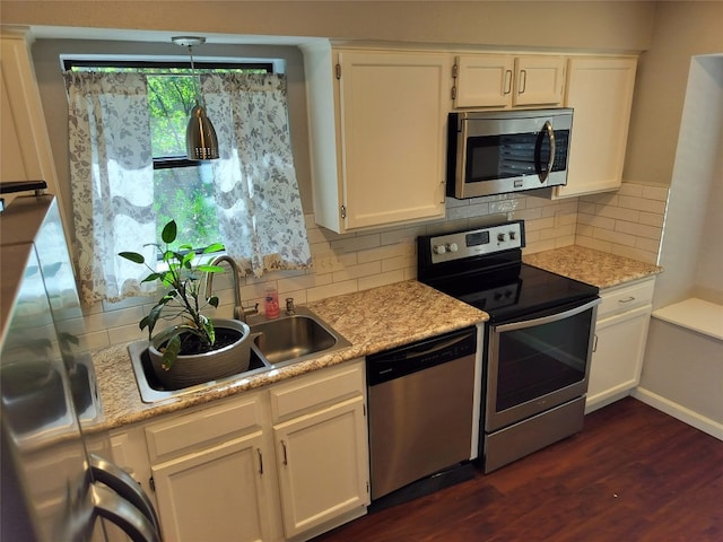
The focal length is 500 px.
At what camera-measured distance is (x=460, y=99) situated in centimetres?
230

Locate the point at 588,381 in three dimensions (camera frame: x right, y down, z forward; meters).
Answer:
(1.26, 0.62, 2.82)

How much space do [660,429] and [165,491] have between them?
2721 mm

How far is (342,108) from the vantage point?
81.6 inches

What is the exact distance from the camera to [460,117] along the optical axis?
2.27 m

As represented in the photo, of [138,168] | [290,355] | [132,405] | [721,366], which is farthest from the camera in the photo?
[721,366]

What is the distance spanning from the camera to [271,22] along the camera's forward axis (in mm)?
1829

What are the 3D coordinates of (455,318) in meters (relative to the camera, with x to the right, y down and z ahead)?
(0.43, 0.22, 2.28)

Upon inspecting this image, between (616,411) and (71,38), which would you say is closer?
(71,38)

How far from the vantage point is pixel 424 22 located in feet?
6.83

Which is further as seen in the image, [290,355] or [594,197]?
[594,197]

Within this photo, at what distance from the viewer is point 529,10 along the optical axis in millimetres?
2307

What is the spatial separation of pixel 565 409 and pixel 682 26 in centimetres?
212

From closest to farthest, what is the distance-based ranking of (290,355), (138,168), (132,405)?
(132,405)
(138,168)
(290,355)

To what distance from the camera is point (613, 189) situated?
304 cm

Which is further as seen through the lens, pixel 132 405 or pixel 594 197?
pixel 594 197

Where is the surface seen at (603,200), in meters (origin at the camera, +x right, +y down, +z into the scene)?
(1.54, -0.45, 3.20)

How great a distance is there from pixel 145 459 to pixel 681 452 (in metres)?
2.74

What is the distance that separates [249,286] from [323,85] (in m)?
0.96

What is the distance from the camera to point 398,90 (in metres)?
2.16

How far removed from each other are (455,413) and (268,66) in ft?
5.93

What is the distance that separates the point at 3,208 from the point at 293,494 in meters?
1.58

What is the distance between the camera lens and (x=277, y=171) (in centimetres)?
227
